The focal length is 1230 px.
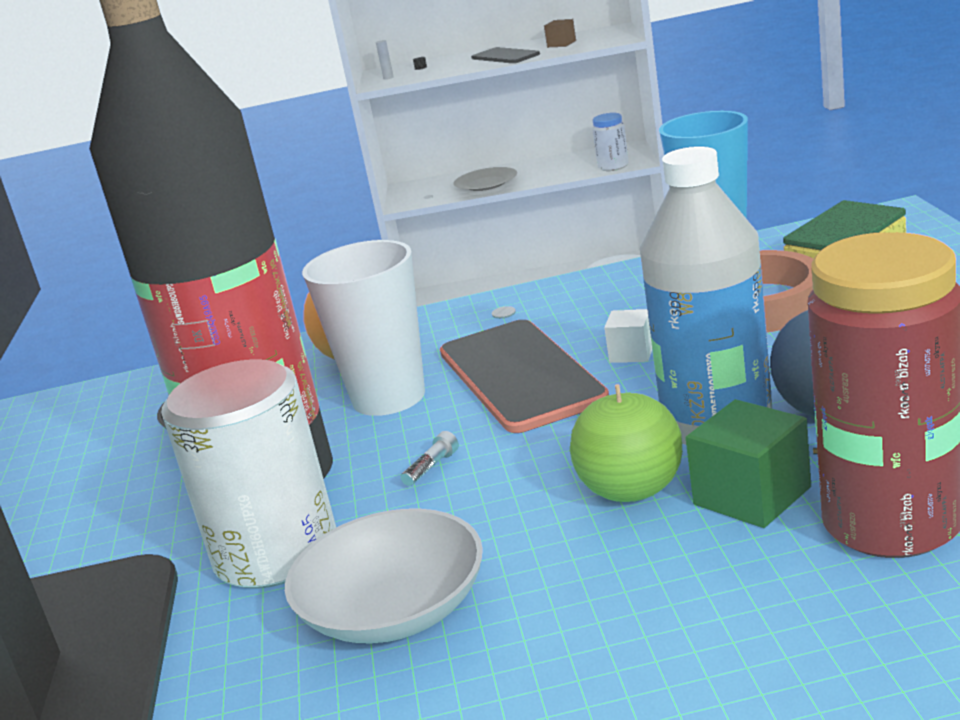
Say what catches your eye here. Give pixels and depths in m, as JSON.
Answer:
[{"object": "jar", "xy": [887, 392], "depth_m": 0.564}, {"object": "cup", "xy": [371, 322], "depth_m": 0.808}]

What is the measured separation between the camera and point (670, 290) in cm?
69.6

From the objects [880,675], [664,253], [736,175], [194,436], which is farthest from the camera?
[736,175]

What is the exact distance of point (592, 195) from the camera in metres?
2.88

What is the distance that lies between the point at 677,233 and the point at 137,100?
305mm

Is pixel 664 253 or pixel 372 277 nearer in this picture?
pixel 664 253

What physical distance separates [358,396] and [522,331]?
0.461ft

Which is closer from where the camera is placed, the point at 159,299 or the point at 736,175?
the point at 159,299

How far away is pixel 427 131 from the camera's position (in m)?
2.81

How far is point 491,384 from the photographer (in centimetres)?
84.1

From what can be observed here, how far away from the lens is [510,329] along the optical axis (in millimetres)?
917

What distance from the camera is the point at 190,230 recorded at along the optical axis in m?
0.68

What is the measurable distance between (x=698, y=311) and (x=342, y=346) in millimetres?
252

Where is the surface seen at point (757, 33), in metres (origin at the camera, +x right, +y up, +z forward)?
(1.081, 1.272, 4.781)

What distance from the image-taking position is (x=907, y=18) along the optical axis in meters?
4.58

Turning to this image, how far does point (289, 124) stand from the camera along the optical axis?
4.79 m

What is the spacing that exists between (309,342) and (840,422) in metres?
0.51

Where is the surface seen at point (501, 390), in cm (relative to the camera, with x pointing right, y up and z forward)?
(1.5, -2.1, 83.1)
